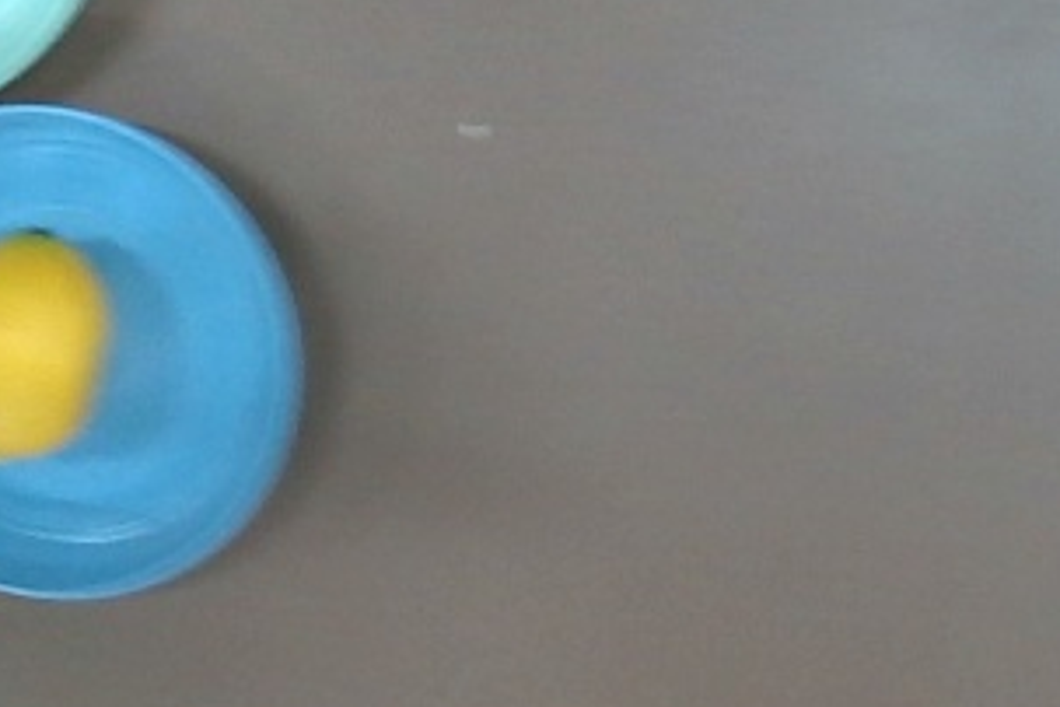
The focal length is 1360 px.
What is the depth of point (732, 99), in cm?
53.3
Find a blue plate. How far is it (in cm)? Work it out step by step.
Location: (173, 463)
Edges: (45, 106), (45, 596)
Span in the image = 596 - 106 = 490 px
Actual span ~ 19.8 cm
Depth = focal length * actual span / span in the image = 1360 * 19.8 / 490 = 55.0 cm
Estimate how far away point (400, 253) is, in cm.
54.8
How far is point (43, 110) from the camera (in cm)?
51.1
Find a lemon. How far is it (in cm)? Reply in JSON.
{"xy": [19, 334], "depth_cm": 49.4}
